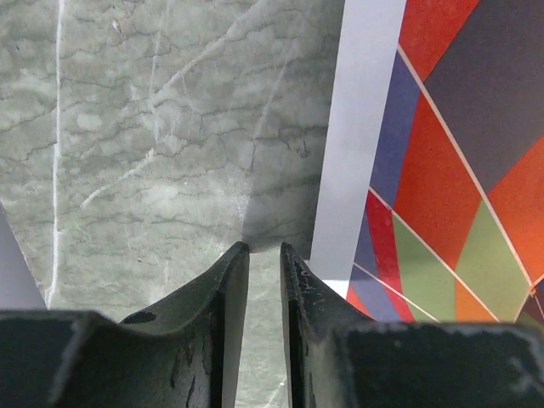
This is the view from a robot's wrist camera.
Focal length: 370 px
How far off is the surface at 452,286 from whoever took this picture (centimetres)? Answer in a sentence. The distance between the lens and the surface at 452,286 is 14.4 cm.
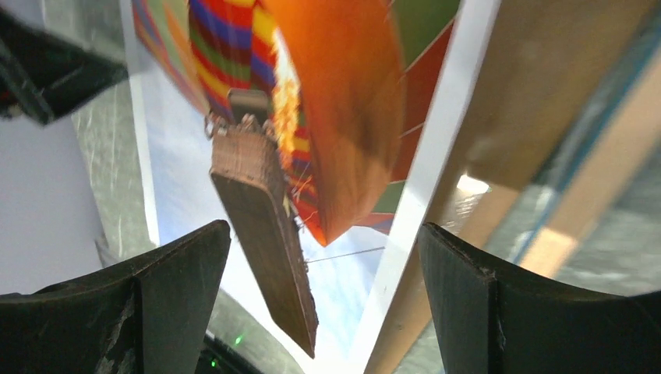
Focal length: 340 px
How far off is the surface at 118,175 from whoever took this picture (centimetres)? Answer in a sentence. The distance between the lens and the surface at 118,175 is 41.5 cm.
